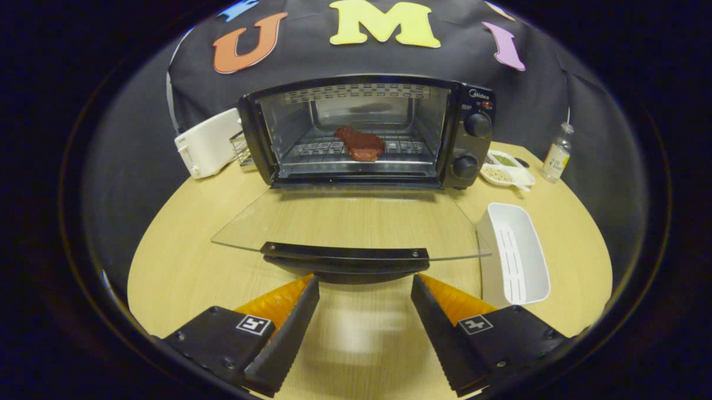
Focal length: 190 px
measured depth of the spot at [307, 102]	38 centimetres
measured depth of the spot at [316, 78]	18 centimetres
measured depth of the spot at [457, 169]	23 centimetres
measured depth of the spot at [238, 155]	39 centimetres
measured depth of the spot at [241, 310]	8 centimetres
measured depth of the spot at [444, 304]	9 centimetres
